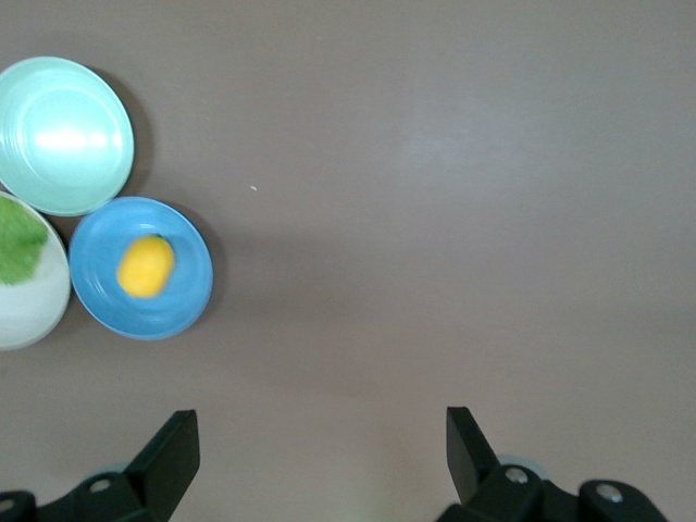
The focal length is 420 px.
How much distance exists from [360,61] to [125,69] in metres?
0.306

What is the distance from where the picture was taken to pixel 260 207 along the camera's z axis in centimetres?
57.4

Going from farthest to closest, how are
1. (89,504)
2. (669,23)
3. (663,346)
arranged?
(663,346) → (669,23) → (89,504)

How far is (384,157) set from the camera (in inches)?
21.97

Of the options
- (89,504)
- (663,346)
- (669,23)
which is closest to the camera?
(89,504)

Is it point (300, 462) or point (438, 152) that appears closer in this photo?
point (438, 152)

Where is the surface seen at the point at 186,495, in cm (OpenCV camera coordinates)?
(-26.0, 36.9, 66.0)

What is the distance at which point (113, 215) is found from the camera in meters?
0.557

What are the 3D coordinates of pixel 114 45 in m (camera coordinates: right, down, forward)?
(-0.305, -0.281, 0.538)

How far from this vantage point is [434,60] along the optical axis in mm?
534

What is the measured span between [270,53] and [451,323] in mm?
436

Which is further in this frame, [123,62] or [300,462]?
[300,462]

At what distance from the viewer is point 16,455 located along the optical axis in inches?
25.56

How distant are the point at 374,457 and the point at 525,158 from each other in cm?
48.4

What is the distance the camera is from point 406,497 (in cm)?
65.2

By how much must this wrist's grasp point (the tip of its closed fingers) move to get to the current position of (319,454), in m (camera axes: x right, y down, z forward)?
(-0.037, 0.232, 0.476)

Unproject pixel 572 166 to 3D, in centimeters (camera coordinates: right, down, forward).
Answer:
(29.4, -12.7, 55.4)

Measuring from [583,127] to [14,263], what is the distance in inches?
30.81

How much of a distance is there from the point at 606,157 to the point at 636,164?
4.2 centimetres

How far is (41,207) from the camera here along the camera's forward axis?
543 millimetres

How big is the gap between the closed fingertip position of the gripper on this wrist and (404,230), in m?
0.433

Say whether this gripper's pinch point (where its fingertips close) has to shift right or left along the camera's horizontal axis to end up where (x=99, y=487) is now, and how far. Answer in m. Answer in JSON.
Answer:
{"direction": "left", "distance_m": 0.050}

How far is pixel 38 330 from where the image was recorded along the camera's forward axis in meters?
0.578

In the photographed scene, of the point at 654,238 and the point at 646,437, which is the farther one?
the point at 646,437

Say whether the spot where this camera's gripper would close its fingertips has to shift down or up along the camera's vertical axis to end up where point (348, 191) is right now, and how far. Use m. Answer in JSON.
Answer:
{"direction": "up", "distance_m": 0.155}

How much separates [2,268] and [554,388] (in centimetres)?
79.5

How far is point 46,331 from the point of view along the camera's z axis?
0.575m
